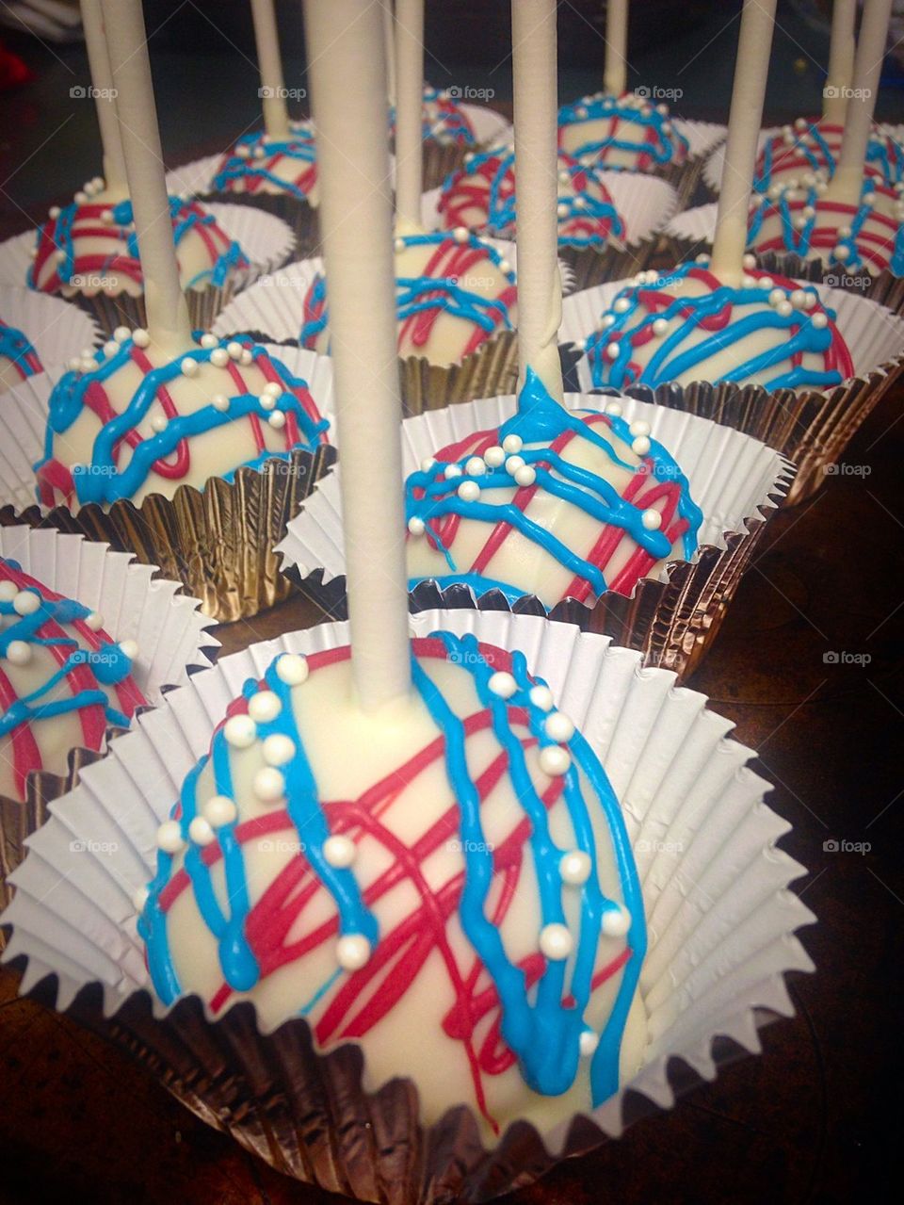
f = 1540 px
Could you tell me how long the white fluted paper liner at [687, 437] is in the real world?
A: 2.4 inches
B: 1.7 inches
A
Figure out the length of the bronze foil cupcake liner at [623, 618].
A: 6.3 inches
B: 10.6 inches
C: 3.7 inches
D: 2.2 inches
D
Give me the direct distance from the bronze foil cupcake liner at [623, 618] to the white fluted paper liner at [687, 437].
A: 1.7 inches
B: 2.9 inches
A
